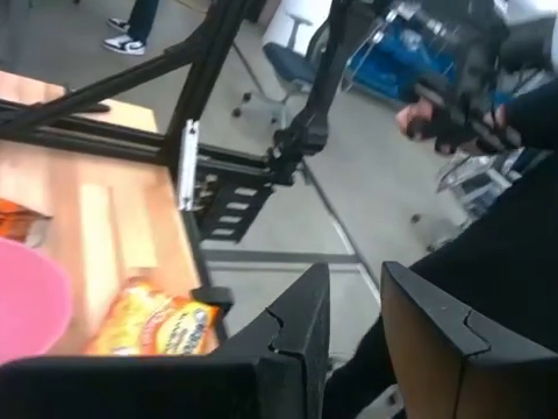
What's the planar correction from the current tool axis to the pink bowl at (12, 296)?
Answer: 12.7in left; 5.9in down
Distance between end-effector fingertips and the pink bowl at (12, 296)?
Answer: 16.5in
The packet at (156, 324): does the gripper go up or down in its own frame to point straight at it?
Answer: down
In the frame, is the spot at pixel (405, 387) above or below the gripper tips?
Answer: below
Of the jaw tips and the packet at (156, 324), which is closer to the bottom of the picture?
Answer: the packet at (156, 324)
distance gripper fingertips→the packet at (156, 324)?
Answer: 15.1in
